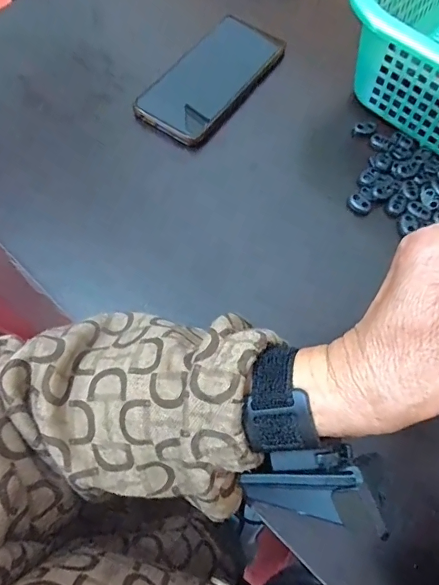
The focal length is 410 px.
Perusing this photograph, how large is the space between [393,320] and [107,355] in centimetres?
16.1

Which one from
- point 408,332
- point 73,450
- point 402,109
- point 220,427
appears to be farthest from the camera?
point 402,109

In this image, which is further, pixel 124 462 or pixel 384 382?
pixel 124 462

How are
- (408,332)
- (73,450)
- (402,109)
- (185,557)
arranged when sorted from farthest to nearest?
(402,109) > (185,557) > (73,450) > (408,332)

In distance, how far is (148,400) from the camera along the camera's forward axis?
222 millimetres

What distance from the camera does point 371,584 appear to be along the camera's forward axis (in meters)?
0.26

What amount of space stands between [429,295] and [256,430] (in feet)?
0.33

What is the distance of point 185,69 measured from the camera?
0.39m

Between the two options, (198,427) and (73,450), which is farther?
(73,450)

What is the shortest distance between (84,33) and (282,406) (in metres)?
0.41

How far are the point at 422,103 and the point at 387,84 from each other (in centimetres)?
3.5

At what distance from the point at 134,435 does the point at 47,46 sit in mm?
381

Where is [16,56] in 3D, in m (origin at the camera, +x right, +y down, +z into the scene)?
(-0.195, -0.226, 0.392)

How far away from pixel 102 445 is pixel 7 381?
0.06 meters

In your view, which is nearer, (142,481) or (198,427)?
(198,427)

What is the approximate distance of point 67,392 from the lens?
238mm

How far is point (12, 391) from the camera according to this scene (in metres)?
0.23

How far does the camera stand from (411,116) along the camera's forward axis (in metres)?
0.36

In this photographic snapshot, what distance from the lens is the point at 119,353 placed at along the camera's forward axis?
24.4 centimetres

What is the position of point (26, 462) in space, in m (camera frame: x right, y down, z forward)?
(-0.107, 0.094, 0.226)

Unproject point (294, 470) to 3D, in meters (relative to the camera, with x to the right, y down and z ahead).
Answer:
(0.039, 0.094, 0.215)

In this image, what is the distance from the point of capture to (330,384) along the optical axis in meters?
0.19

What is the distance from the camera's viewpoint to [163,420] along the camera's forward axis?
219 millimetres
